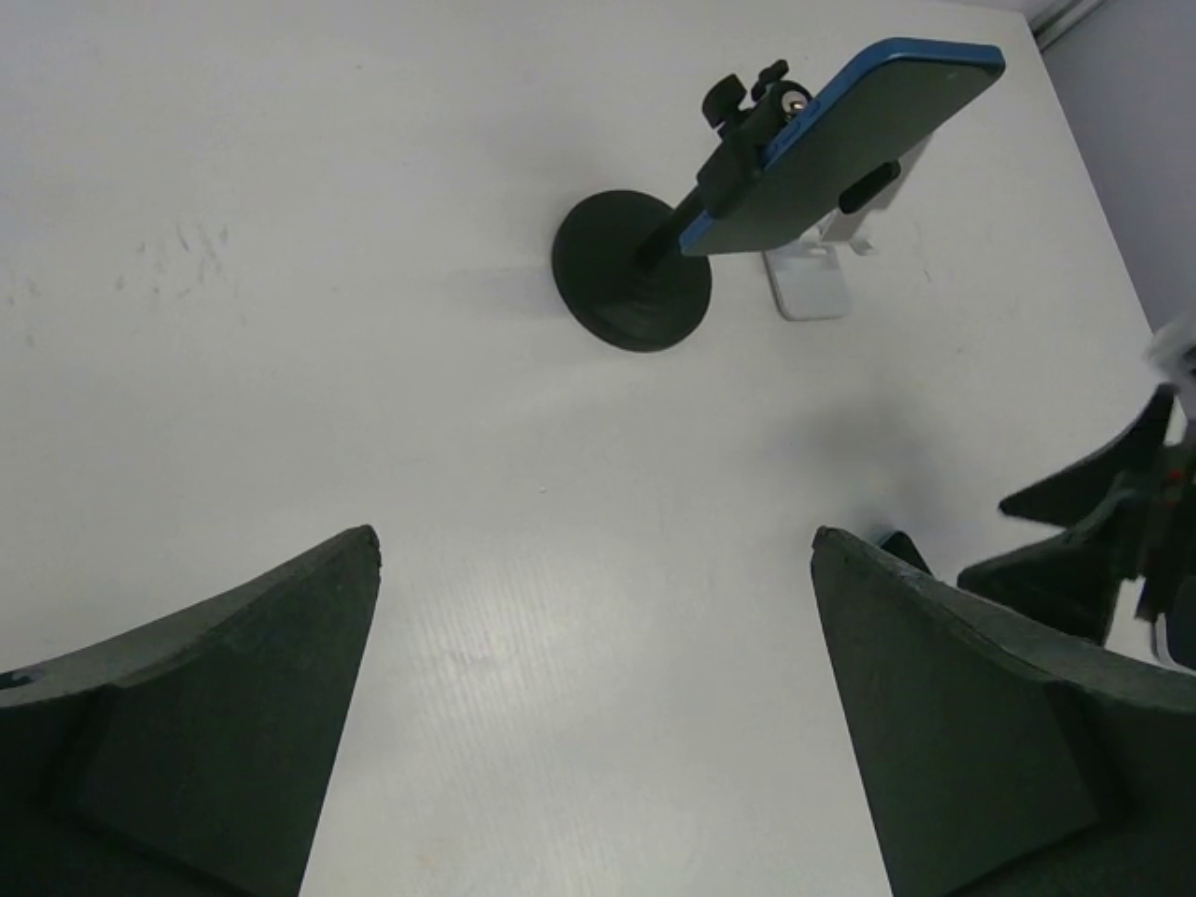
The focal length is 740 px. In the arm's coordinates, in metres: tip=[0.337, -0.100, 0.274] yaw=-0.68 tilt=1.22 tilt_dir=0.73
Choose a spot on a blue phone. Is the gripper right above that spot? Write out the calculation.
Blue phone: at (843, 139)
Where the gripper would land: (393, 629)
Offset right in the image ≈ 0.125 m
Offset up in the image ≈ 0.179 m
Image right, in the arm's axes = (cos(yaw), sin(yaw)) = (cos(-0.68), sin(-0.68)) = (0.778, -0.629)
Image up, in the arm's axes = (-sin(yaw), cos(yaw)) = (0.629, 0.778)
Move = offset right · image right + offset up · image up = 0.125 · (0.778, -0.629) + 0.179 · (0.629, 0.778) = (0.210, 0.061) m
New position = tip + move = (0.337, -0.100) + (0.210, 0.061) = (0.547, -0.039) m
Distance to move = √(0.210² + 0.061²) = 0.219 m
Lined up (within 0.02 m)? 0.219 ≥ 0.02, so no
